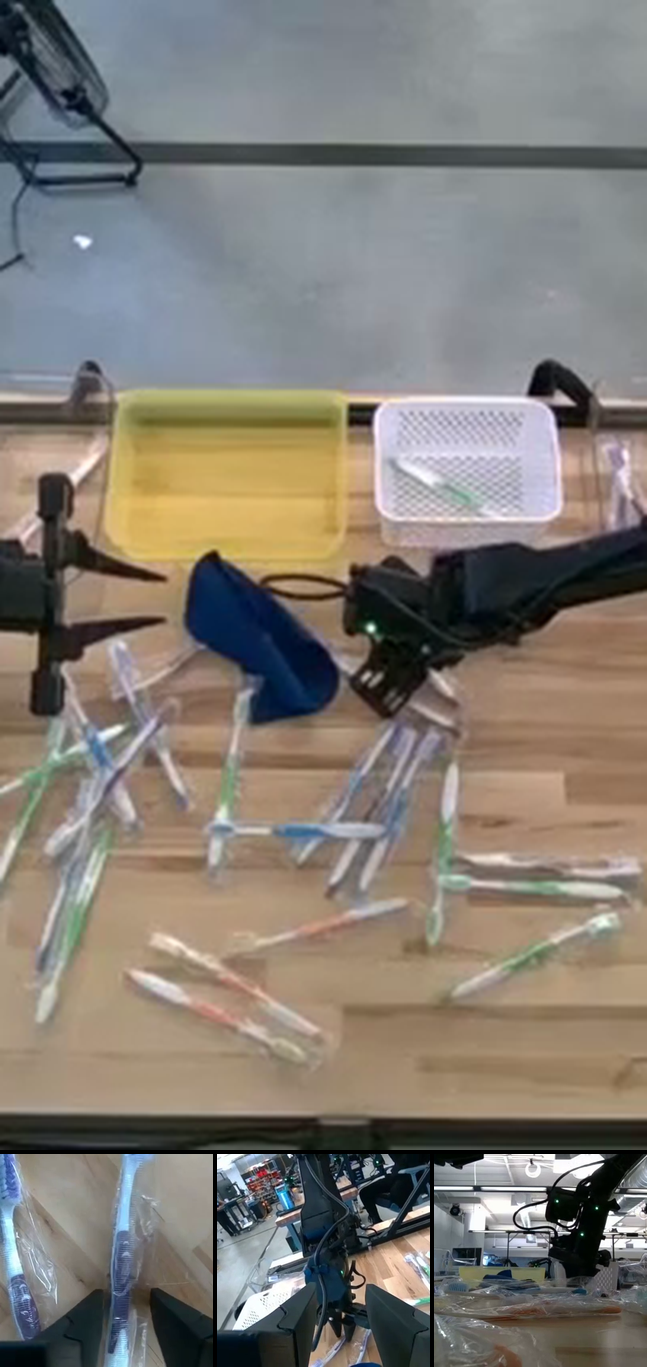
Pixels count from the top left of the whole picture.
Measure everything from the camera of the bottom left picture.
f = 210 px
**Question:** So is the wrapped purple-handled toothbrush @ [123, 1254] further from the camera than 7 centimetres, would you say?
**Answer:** yes

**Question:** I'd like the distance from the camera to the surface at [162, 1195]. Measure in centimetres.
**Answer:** Close to 10.7 centimetres.

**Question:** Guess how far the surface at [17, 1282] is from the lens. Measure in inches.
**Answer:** 4.1 inches or so.

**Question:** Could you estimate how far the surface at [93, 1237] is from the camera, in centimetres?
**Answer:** Around 10.6 centimetres.

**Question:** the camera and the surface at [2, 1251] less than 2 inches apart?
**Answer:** no

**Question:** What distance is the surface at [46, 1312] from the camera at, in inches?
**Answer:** 4.2 inches.

